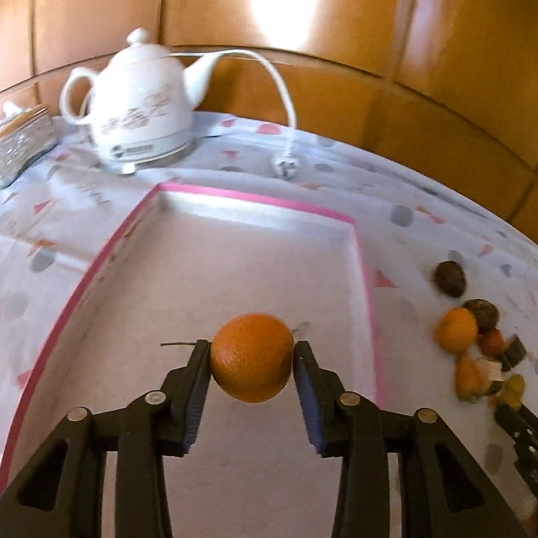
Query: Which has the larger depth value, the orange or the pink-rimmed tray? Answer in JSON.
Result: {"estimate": "pink-rimmed tray"}
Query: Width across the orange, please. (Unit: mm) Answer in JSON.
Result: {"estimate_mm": 35}
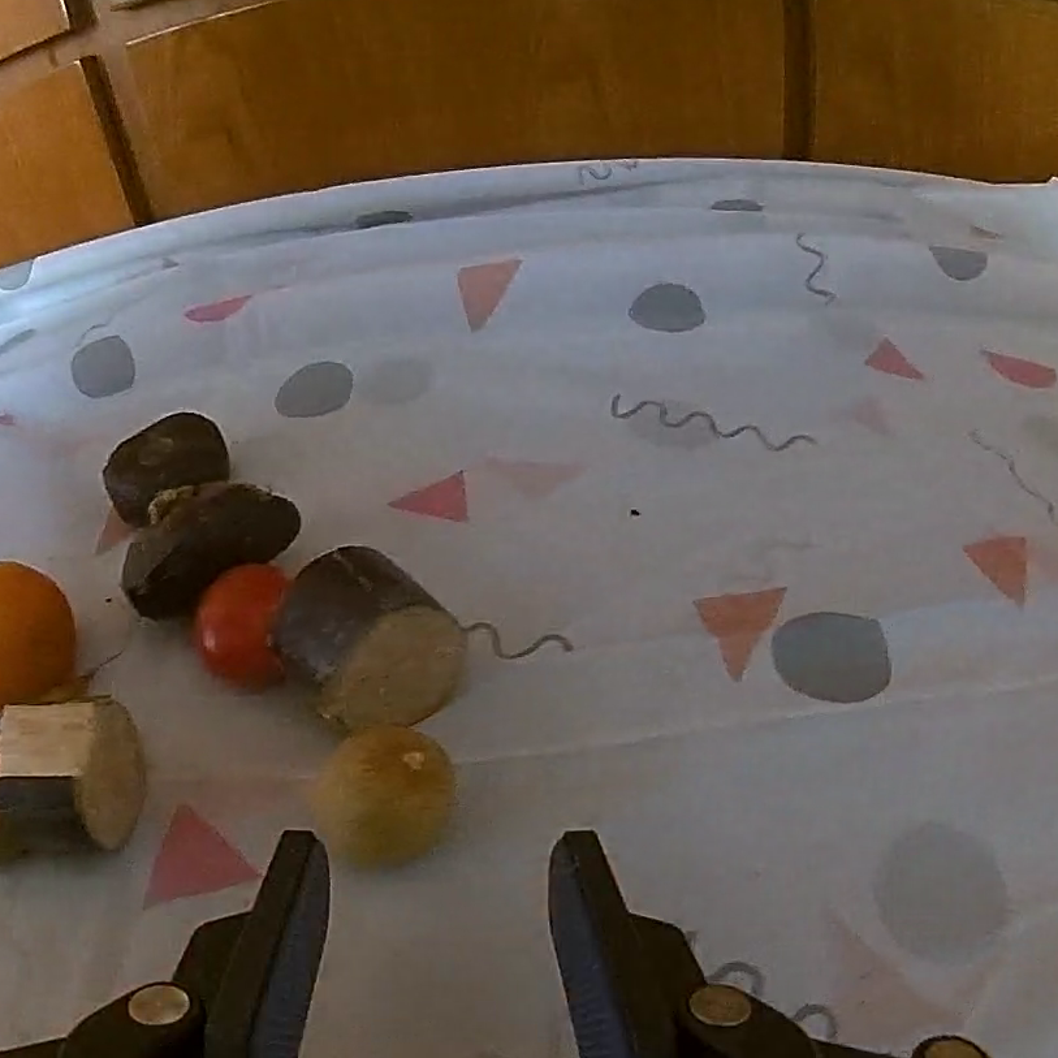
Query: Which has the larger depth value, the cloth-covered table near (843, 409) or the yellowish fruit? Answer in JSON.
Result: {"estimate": "cloth-covered table"}
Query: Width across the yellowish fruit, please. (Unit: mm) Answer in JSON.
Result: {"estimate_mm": 28}
